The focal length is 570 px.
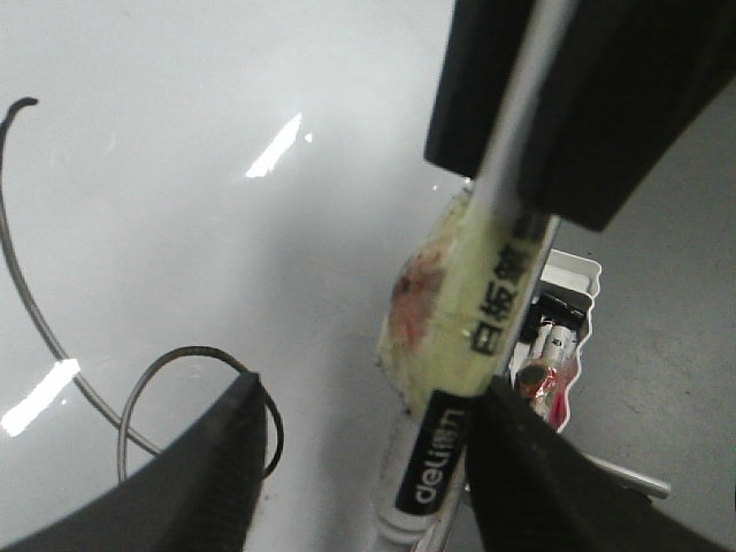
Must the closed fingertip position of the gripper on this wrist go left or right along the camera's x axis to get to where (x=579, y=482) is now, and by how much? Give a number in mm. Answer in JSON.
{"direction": "right", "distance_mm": 29}

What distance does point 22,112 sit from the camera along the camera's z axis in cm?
17.2

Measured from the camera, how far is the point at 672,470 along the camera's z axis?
1.147 metres

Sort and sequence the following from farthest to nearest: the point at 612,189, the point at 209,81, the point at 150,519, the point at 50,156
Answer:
the point at 209,81
the point at 50,156
the point at 612,189
the point at 150,519

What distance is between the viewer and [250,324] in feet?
0.668

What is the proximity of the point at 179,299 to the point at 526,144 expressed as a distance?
0.439 ft

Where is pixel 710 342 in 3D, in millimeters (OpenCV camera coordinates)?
(798, 208, 1340)

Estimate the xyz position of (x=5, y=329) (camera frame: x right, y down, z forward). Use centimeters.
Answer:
(-9.9, 2.1, 15.6)

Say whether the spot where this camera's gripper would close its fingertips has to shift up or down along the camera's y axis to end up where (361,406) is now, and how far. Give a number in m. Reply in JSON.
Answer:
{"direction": "down", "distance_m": 0.029}

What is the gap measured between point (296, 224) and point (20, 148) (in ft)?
0.315

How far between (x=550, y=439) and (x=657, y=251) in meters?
1.592

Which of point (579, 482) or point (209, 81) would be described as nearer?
point (579, 482)

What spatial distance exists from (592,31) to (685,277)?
5.158ft

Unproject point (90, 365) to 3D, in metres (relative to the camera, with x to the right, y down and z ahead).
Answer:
(-0.082, 0.033, 0.168)

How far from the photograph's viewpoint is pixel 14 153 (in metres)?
0.168

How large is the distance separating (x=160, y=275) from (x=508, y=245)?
0.424 ft

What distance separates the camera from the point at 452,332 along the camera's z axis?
0.331 ft

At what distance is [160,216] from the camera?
0.192 metres

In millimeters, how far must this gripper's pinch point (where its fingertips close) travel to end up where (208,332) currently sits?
94

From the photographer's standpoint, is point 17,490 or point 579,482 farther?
point 17,490

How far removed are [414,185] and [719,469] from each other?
120.2 cm

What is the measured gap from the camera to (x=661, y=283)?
143.8 centimetres

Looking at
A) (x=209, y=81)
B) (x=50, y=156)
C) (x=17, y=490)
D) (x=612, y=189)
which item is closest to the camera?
(x=612, y=189)

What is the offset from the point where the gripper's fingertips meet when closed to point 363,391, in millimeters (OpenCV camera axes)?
(-2, 23, 114)

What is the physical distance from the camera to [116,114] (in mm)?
190

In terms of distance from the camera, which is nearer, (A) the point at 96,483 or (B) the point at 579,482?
(B) the point at 579,482

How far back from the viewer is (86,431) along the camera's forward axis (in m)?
0.163
